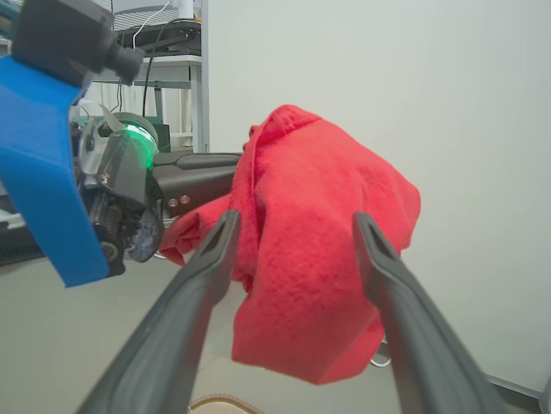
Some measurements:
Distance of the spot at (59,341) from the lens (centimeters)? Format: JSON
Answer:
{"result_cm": 78.5}
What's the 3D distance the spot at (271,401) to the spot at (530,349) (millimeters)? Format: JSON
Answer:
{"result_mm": 572}
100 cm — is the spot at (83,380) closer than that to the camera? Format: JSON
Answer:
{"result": true}
